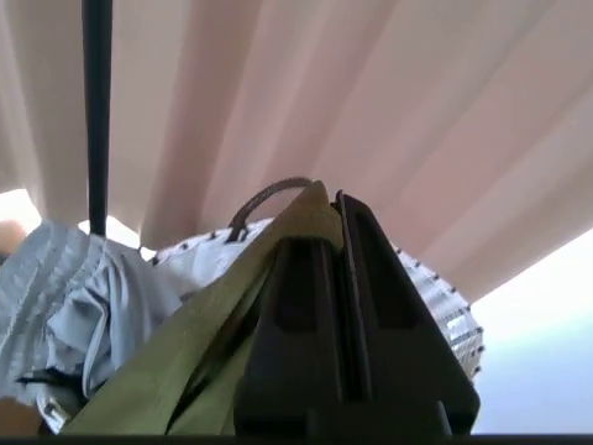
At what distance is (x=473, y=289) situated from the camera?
2.760 feet

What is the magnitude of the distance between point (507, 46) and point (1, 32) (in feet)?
2.27

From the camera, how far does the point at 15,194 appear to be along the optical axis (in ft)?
2.63

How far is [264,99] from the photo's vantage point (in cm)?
63.3

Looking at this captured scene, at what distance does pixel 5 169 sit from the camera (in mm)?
746

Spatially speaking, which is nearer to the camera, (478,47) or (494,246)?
(478,47)

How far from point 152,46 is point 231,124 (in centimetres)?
16.9

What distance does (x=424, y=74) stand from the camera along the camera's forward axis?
1.958 ft

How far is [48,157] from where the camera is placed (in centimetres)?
74.6

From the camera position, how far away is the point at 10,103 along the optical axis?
0.64m

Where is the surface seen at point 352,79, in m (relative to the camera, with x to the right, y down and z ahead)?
(0.085, -0.215, 0.605)

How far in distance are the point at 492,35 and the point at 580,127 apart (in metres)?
0.19

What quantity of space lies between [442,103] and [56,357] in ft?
1.99

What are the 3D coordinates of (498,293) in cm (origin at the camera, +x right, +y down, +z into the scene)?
(42.5, 15.0, 83.9)

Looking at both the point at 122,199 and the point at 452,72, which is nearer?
the point at 452,72

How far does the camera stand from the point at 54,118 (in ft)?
2.18

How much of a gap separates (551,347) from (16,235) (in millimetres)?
1032

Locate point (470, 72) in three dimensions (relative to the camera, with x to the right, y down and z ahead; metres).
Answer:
(0.256, -0.221, 0.587)

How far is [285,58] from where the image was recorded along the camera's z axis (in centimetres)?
57.5

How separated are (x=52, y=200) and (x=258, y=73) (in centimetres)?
52.2
